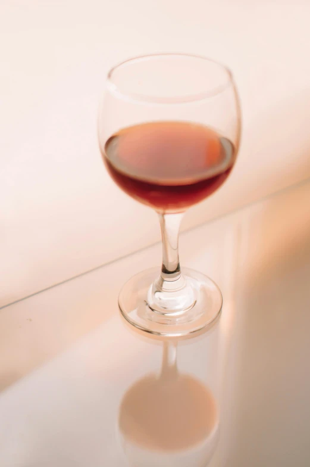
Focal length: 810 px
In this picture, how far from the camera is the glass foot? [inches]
Approx. 19 inches.

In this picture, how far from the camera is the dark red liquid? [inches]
Approx. 17 inches.

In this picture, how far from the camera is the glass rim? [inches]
Approx. 16 inches.

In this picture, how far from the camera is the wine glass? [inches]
Approx. 17 inches.

